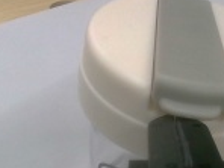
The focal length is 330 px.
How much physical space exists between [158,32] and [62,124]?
0.14 metres

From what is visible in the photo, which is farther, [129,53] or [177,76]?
[129,53]

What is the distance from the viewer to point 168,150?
0.08m

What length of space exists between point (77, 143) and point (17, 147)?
41 mm

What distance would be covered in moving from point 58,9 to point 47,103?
0.16m

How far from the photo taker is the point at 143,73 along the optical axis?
11.3 centimetres

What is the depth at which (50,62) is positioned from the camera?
0.31 m

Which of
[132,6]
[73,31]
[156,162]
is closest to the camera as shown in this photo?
[156,162]

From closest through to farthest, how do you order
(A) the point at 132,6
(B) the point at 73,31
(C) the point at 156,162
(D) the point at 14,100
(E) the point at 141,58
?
(C) the point at 156,162 → (E) the point at 141,58 → (A) the point at 132,6 → (D) the point at 14,100 → (B) the point at 73,31

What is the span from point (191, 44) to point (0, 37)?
0.26 metres

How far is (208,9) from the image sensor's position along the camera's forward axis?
5.91 inches

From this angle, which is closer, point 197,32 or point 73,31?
point 197,32

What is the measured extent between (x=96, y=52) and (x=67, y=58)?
198 mm

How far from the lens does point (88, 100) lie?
11.2 centimetres

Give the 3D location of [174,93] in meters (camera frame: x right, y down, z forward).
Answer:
(0.017, 0.003, 0.088)

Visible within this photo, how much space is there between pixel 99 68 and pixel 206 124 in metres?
0.04

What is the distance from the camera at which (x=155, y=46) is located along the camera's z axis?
0.12 m

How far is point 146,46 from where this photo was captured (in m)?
0.12

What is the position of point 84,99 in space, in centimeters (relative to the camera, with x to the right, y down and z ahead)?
(-0.9, 0.6, 11.6)

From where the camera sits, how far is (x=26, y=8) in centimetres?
42.9

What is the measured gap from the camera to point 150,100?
0.308 feet

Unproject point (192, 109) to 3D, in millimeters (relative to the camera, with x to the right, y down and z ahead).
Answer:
(23, 7, 90)

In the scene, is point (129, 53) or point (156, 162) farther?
point (129, 53)
